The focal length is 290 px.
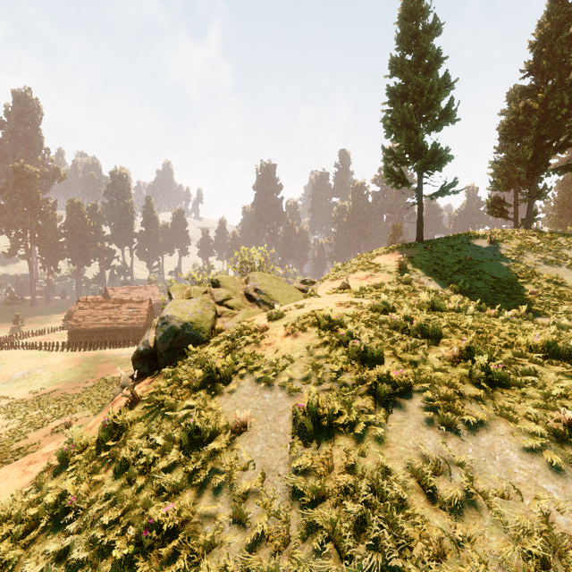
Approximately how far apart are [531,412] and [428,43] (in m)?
22.9

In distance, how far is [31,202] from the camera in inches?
2857

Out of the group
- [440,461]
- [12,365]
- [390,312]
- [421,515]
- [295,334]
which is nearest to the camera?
[421,515]

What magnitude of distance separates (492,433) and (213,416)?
4117mm

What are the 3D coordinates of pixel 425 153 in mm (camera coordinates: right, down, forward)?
(8543, -8107, 17469)

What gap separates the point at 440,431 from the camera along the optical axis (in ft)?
12.7

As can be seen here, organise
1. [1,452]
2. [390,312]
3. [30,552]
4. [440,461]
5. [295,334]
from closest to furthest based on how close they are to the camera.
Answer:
1. [440,461]
2. [30,552]
3. [295,334]
4. [390,312]
5. [1,452]

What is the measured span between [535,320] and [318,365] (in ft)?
31.0

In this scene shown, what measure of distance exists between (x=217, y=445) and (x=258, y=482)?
0.92 meters

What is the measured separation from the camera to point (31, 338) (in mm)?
51250

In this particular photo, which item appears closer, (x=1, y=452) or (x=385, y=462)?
(x=385, y=462)

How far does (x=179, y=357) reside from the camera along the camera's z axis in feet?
25.3

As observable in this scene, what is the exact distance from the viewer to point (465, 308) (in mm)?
8414

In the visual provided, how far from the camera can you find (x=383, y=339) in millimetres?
6078

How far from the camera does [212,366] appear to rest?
5949 millimetres

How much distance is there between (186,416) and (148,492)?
1.24 meters

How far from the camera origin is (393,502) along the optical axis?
310 centimetres

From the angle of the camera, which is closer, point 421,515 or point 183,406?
point 421,515

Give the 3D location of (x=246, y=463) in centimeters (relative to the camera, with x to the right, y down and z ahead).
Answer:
(-56, 250, 403)

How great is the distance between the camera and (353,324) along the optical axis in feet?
22.4

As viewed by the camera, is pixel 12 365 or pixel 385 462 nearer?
pixel 385 462

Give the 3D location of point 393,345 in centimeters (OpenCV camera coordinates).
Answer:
(211, 117, 561)

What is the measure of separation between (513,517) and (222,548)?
309cm
